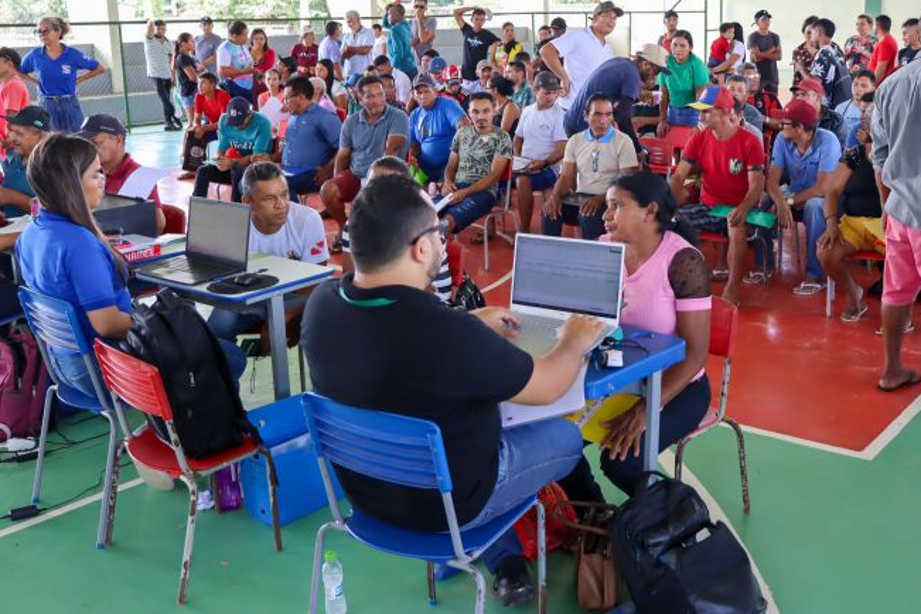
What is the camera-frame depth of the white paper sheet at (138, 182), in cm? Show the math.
Edge pixels: (116, 194), (165, 173)
True size across the view ~ 26.5 cm
Size in the image = sqrt((165 - 116)**2 + (194 - 173)**2) = 53 px
Focal length ~ 970 px
Distance from the camera = focal length * true size / size in the image = 970 * 26.5 / 53 = 485.0 cm
